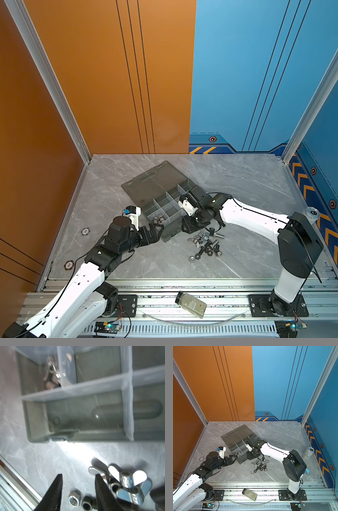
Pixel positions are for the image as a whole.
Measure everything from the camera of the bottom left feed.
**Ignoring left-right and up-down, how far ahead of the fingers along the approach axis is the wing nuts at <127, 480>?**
2.9 centimeters

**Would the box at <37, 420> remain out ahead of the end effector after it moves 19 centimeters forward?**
Nope

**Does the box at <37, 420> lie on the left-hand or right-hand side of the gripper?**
Left

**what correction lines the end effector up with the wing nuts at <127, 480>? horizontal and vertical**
7.7 centimeters right, then 4.6 centimeters down

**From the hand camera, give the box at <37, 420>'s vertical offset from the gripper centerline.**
2.1 centimeters up

